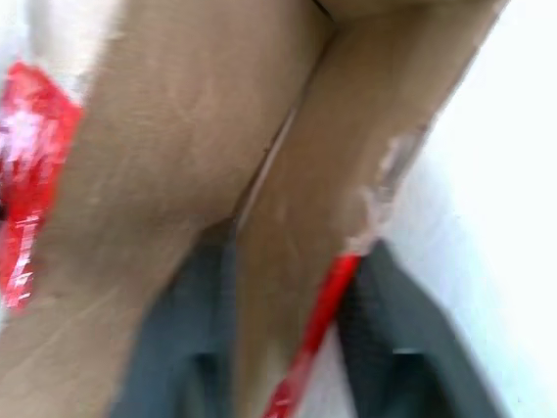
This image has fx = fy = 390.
The range from the camera to the surface at (387,307) is 6cm.
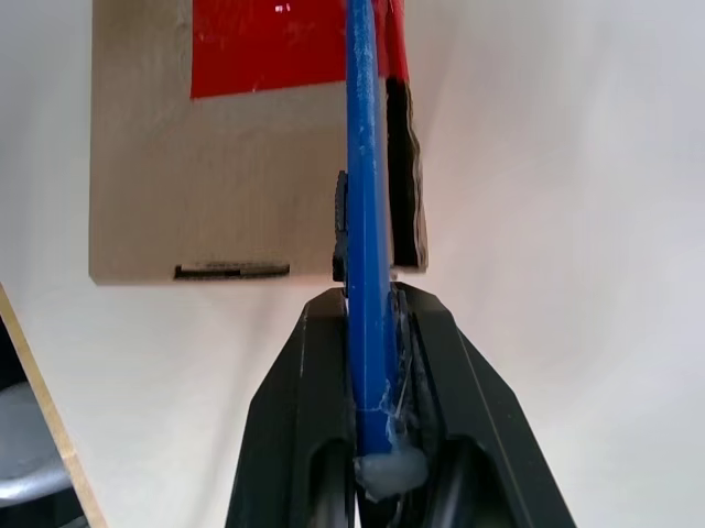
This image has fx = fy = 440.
The range from the camera to the surface at (192,279) is 12cm.
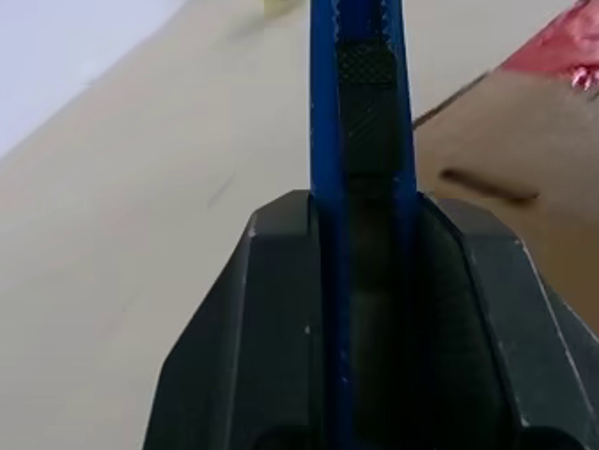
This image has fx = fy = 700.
The range from the camera to the surface at (323,4) is 10cm.
